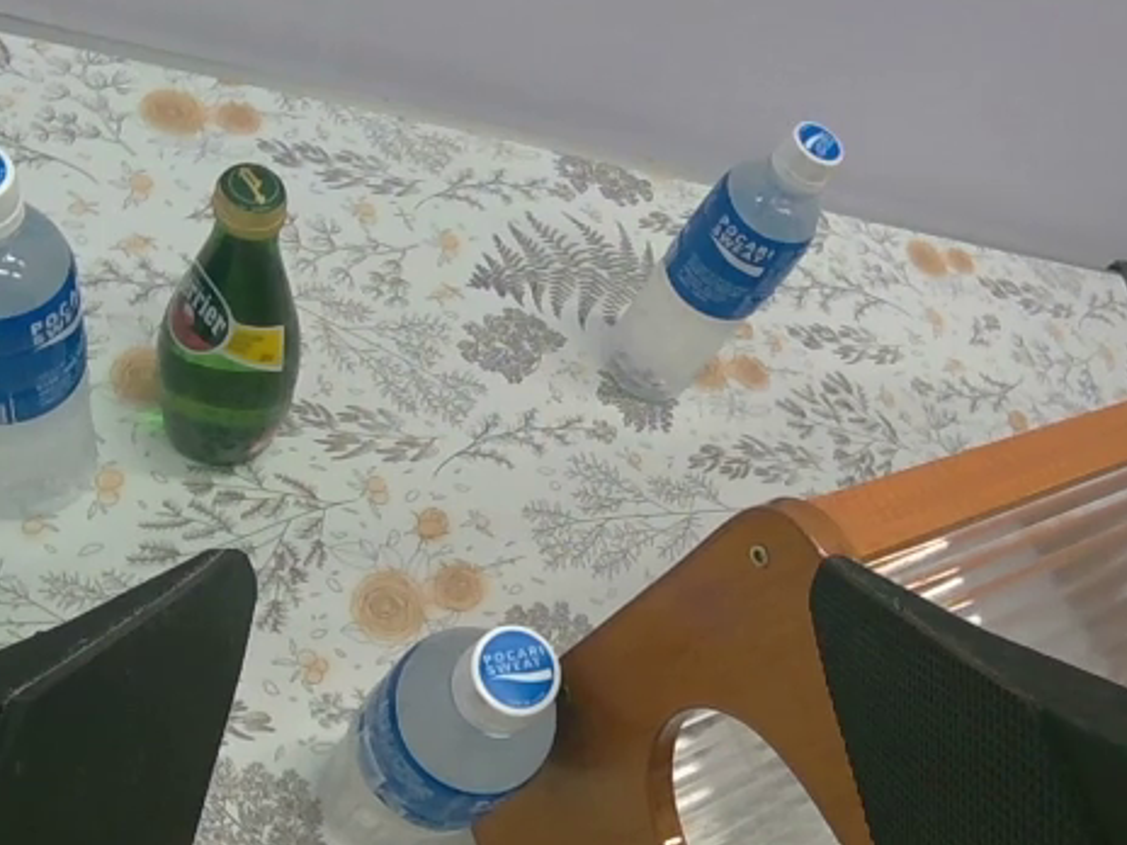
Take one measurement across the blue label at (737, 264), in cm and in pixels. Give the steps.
Actual span ≈ 6.2 cm
Edge pixels: (685, 224), (772, 291)
Span in pixels = √((772 - 685)² + (291 - 224)²) = 110 px
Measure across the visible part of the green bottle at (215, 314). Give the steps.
Actual span ≈ 5.7 cm
Edge pixels: (166, 314), (295, 314)
Span in pixels = 295 - 166 = 129 px
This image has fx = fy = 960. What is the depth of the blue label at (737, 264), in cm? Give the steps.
Distance = focal length · actual span / span in pixels = 960 · 6.2 / 110 = 54.1 cm
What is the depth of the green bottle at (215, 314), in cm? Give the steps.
Distance = focal length · actual span / span in pixels = 960 · 5.7 / 129 = 42.4 cm
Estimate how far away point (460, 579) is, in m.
0.529
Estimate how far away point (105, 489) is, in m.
0.484
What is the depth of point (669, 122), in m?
0.747
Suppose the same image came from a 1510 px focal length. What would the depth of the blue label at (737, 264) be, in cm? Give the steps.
Distance = focal length · actual span / span in pixels = 1510 · 6.2 / 110 = 85.1 cm
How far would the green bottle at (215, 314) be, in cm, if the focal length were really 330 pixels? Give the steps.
Distance = focal length · actual span / span in pixels = 330 · 5.7 / 129 = 14.6 cm
